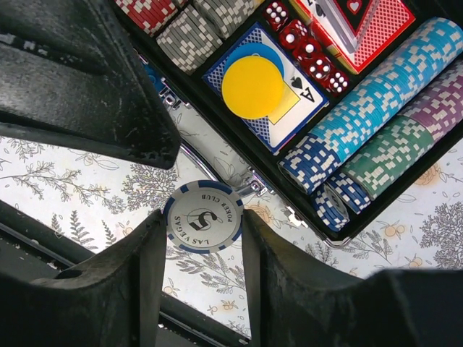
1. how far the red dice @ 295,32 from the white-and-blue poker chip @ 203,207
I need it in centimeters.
Straight line: 18.8 centimeters.
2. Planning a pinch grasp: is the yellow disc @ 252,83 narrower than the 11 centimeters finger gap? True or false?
true
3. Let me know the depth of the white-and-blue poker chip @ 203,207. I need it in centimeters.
The camera is 14.7 centimeters from the white-and-blue poker chip @ 203,207.
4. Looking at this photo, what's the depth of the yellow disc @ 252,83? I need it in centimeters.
It's roughly 25.1 centimeters from the lens.
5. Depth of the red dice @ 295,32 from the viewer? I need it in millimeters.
Estimated at 257 millimeters.
